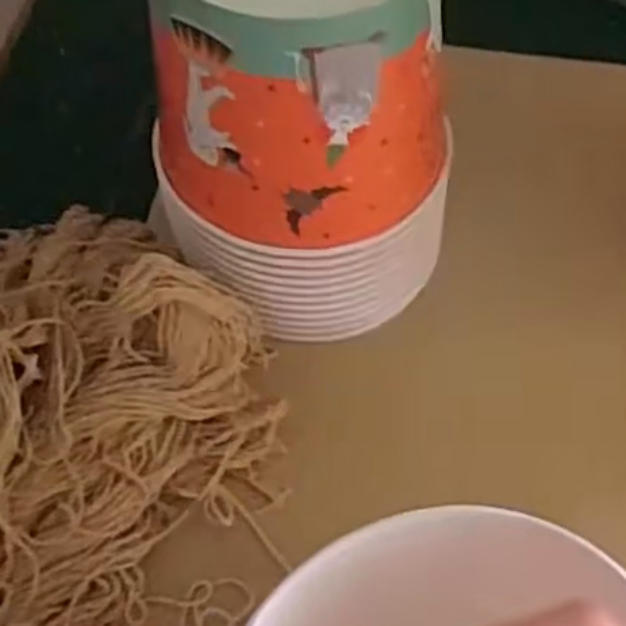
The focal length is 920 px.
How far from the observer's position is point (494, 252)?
637mm

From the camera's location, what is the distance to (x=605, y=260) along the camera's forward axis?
62.1 cm

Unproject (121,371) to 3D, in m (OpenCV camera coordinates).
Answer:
(-0.093, 0.029, 0.472)

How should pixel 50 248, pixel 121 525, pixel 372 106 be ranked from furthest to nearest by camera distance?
pixel 50 248 → pixel 121 525 → pixel 372 106

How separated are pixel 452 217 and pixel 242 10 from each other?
11.36 inches

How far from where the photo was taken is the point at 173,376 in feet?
1.533

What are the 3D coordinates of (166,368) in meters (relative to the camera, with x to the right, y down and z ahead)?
(-0.070, 0.027, 0.465)

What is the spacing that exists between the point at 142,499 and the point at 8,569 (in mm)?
64

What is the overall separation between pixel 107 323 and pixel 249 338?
77mm

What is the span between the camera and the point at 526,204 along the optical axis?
2.055ft

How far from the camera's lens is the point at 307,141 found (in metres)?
0.424

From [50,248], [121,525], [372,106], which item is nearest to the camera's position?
[372,106]

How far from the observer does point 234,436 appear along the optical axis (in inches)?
19.32

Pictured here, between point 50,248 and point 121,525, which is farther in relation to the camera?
point 50,248

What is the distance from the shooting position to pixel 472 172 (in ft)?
2.062

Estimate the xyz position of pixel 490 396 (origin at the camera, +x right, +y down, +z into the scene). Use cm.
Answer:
(12.7, 6.0, 64.8)

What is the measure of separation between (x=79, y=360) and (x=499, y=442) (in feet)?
1.008

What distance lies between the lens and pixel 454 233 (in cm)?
63.9

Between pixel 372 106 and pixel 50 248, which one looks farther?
pixel 50 248

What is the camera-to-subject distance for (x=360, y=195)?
450 mm

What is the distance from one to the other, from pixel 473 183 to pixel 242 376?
0.234 meters

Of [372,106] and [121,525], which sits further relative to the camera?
[121,525]

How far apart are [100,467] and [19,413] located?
0.046 m
